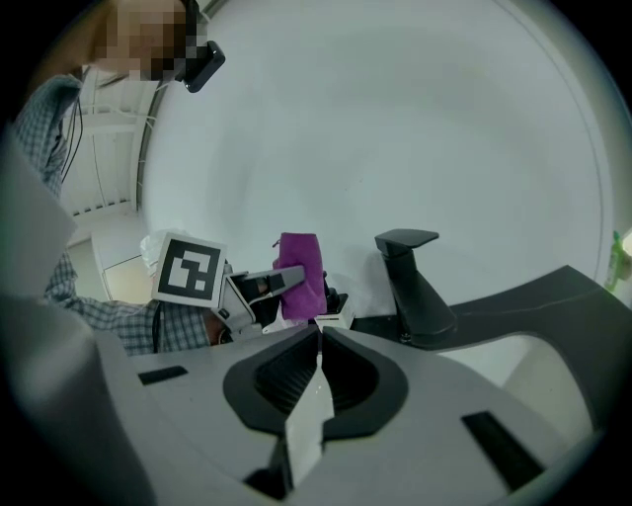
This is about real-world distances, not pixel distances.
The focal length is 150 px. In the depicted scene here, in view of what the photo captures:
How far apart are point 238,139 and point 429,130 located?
45.0 centimetres

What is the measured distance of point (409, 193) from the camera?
0.214 meters

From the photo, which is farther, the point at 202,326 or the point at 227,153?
the point at 227,153

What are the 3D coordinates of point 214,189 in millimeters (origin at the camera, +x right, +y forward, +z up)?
(-356, 435, 221)

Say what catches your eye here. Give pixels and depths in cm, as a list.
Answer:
- cloth (312, 258): 24.3 cm

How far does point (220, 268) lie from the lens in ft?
0.417

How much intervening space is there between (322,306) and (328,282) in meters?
0.108

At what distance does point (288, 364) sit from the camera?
0.069 meters

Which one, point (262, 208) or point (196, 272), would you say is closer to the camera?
point (196, 272)

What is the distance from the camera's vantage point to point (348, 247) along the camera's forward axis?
29.4cm

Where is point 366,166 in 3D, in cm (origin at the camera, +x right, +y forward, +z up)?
(8.5, 23.1, 14.9)

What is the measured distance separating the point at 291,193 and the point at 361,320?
0.332m

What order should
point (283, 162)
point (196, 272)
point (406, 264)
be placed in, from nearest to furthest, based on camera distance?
point (196, 272), point (406, 264), point (283, 162)

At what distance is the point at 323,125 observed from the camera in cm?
23.5

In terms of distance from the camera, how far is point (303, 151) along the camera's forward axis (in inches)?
10.62

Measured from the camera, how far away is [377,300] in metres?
0.300

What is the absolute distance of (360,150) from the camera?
22.6 centimetres

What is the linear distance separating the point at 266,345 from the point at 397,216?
25.7 centimetres
